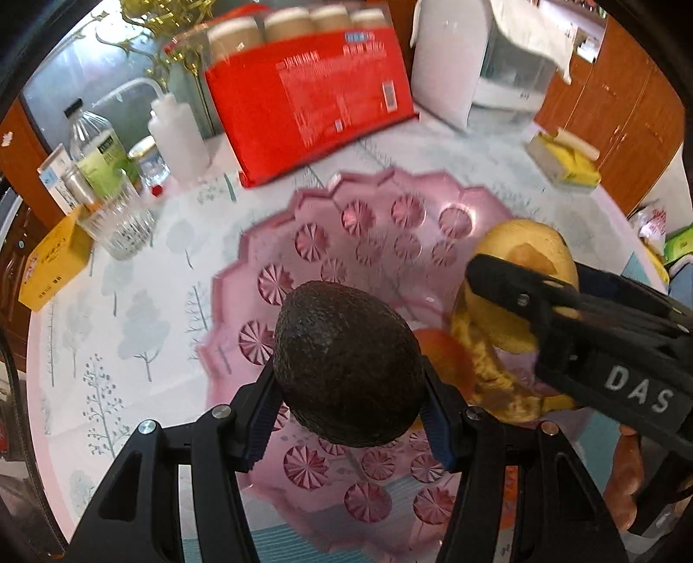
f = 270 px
- grip width for the avocado at (347, 364): 5.3 cm
- distance camera to the avocado at (347, 364): 7.8 cm
